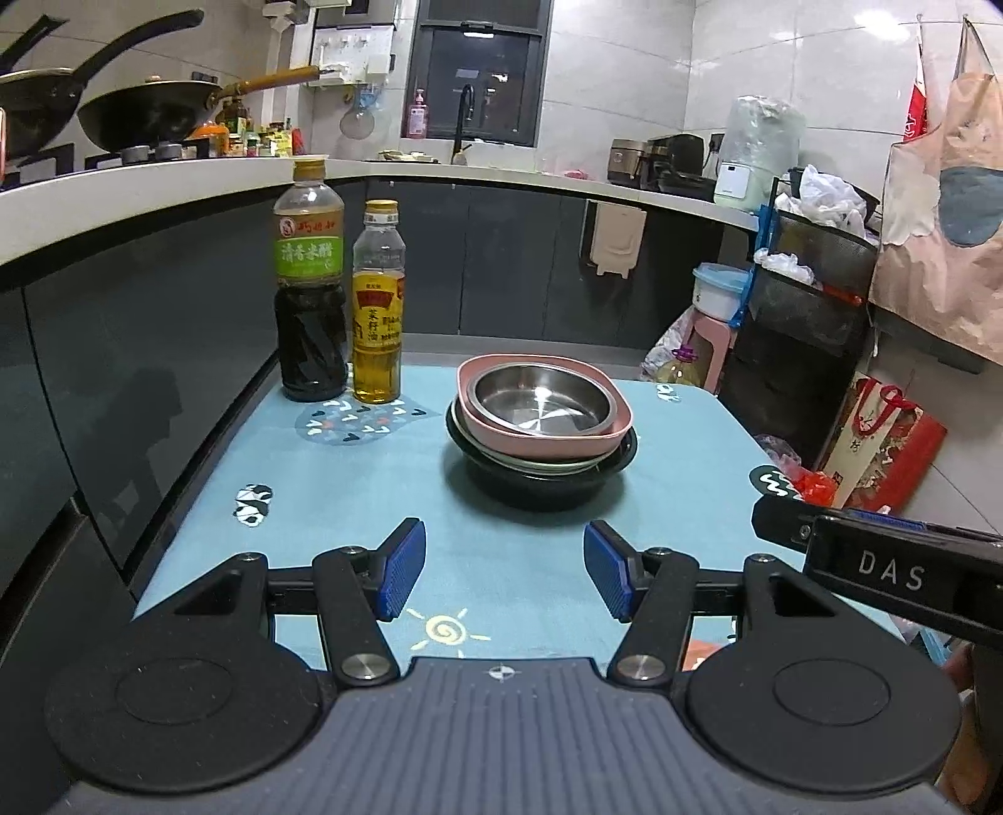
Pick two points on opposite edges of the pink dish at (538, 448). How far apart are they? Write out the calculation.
Real size ≈ 14.1 cm
Opposite edges: (461, 407), (629, 407)
Size in pixels = 629 - 461 = 168 px
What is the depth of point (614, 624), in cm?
28.9
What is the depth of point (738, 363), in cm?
124.4
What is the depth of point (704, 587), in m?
0.093
